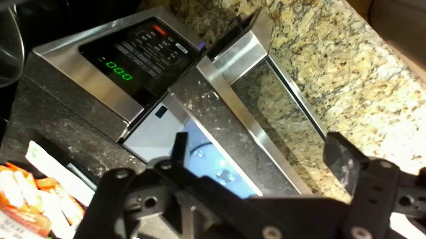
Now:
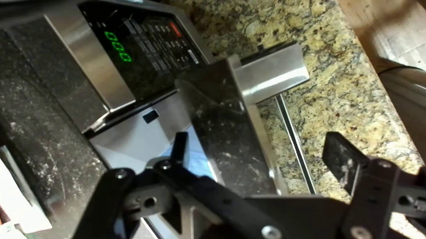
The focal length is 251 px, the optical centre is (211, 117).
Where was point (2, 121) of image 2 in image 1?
[63, 148]
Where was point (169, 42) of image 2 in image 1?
[157, 45]
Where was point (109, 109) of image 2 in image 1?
[128, 122]
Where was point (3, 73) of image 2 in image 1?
[52, 117]
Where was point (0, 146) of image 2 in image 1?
[67, 164]
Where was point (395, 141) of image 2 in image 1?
[384, 64]
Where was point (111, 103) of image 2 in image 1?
[127, 118]
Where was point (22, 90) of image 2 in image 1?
[68, 125]
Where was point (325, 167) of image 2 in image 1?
[327, 104]
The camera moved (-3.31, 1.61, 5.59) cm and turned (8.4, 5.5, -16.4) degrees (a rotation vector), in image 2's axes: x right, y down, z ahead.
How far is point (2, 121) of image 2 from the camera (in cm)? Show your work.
Same point in image 1: (63, 148)
Lens distortion: small
Without the rotation = (63, 148) rotated by (-8.4, -5.5, 16.4) degrees = (17, 138)
Shift in y = 138 - 121 = 17 px
Pixels from centre = 138 - 117 = 21 px
Depth = (focal length * move down - pixels from centre * move ahead) / shift = (251 * 1.61 - 21 * 5.59) / 17 = (404.11 - 117.39) / 17 = 286.72 / 17 = 16.9 cm
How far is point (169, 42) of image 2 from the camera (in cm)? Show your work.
Same point in image 1: (157, 45)
Lens distortion: small
Without the rotation = (157, 45) rotated by (-8.4, -5.5, 16.4) degrees = (151, 67)
Shift in y = 67 - 42 = 25 px
Pixels from centre = 67 - 117 = -50 px
Depth = (focal length * move down - pixels from centre * move ahead) / shift = (251 * 1.61 - (-50) * 5.59) / 25 = (404.11 - (-279.5)) / 25 = 683.61 / 25 = 27.3 cm
